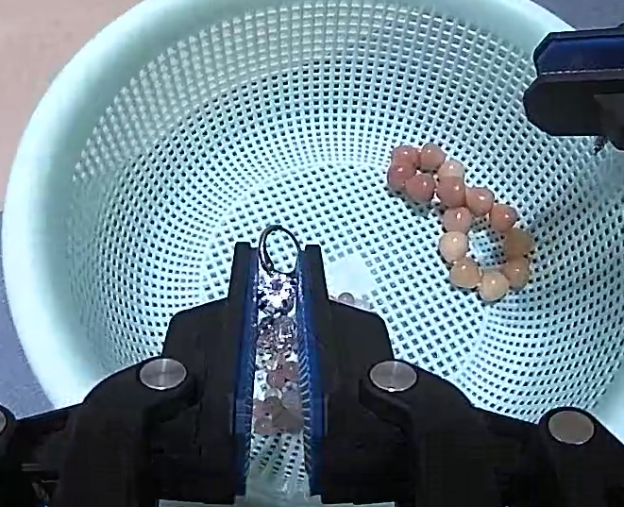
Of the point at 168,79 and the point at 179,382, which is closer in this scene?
the point at 179,382

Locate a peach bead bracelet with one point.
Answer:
[463, 227]

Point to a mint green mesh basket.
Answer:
(124, 90)

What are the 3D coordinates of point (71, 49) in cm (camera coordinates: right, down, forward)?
(-12.7, -10.3, 27.2)

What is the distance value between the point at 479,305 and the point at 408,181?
0.058 m

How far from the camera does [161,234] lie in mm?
218

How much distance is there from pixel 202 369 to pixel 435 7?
0.586 ft

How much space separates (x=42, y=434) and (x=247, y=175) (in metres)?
0.174

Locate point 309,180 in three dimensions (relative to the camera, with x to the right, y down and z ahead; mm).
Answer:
(-1, -30, 240)

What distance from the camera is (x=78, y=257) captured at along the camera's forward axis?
6.41 inches

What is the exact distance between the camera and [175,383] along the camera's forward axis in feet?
0.270

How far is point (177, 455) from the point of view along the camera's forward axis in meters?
0.075

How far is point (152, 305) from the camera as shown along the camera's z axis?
207 millimetres

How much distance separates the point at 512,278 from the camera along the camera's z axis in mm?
219

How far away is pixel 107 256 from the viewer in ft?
0.616

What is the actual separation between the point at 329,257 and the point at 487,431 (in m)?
0.154

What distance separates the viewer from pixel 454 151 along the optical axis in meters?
0.244

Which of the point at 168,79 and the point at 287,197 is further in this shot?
the point at 287,197

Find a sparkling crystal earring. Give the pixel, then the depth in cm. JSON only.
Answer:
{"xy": [277, 293], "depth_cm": 12.6}

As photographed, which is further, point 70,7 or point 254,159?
point 70,7
